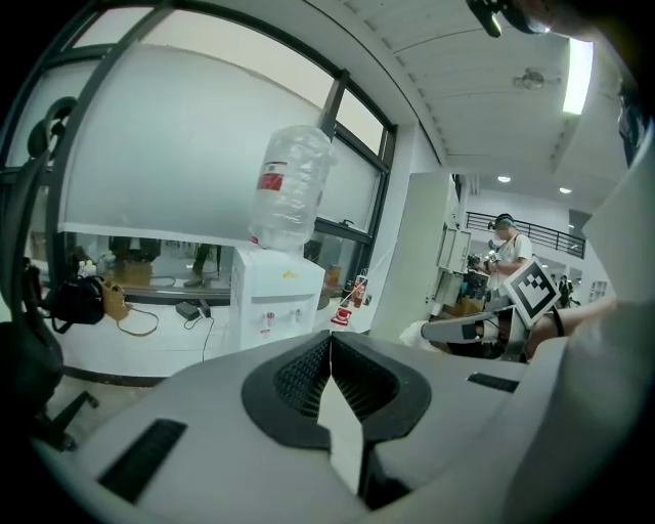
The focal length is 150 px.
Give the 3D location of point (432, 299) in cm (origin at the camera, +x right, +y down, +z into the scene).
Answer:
(114.6, 44.3, 148.8)

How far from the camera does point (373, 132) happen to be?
1451 millimetres

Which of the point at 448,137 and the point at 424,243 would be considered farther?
the point at 448,137

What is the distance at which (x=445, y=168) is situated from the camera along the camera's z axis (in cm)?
207.6

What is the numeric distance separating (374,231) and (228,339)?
1613mm

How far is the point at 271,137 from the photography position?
18.29 inches

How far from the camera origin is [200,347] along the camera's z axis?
0.579m

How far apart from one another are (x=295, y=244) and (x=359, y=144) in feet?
4.263

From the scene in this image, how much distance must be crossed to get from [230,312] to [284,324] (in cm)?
30.2

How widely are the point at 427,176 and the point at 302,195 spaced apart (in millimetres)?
1479

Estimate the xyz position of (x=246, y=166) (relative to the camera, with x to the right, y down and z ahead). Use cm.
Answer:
(-52.2, -59.2, 82.7)

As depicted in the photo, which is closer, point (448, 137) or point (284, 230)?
point (284, 230)

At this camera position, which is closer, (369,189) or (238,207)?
(238,207)

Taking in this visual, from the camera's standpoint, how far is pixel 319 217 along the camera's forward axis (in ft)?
4.158

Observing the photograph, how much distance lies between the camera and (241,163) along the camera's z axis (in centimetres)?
80.2

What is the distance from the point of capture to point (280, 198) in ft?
1.538

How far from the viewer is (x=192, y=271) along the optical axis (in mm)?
854
